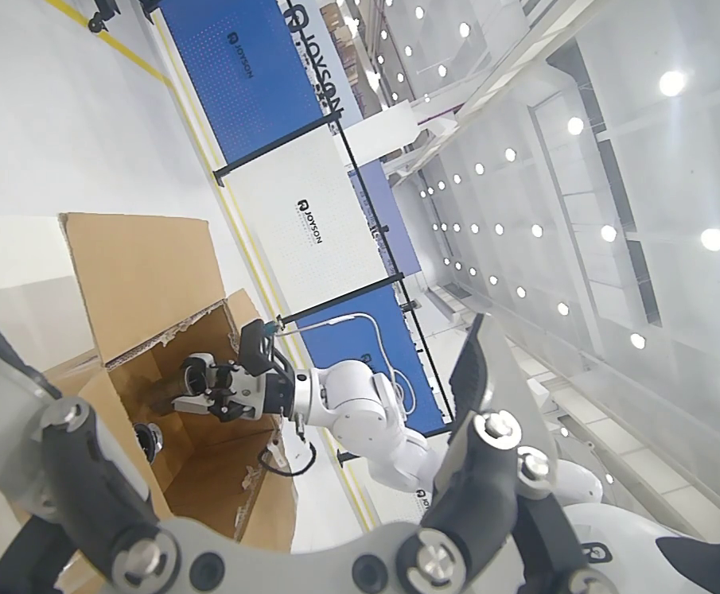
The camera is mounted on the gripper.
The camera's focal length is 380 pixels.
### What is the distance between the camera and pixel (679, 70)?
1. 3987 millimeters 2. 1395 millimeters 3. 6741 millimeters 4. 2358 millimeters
1

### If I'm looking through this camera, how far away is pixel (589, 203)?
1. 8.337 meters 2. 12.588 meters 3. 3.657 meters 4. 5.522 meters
4

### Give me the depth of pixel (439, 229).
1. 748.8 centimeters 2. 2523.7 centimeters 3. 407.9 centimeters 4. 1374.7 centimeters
1

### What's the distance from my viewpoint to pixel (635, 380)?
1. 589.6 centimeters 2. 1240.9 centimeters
1

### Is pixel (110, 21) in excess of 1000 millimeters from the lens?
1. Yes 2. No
1

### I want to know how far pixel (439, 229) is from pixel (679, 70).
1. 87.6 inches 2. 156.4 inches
2

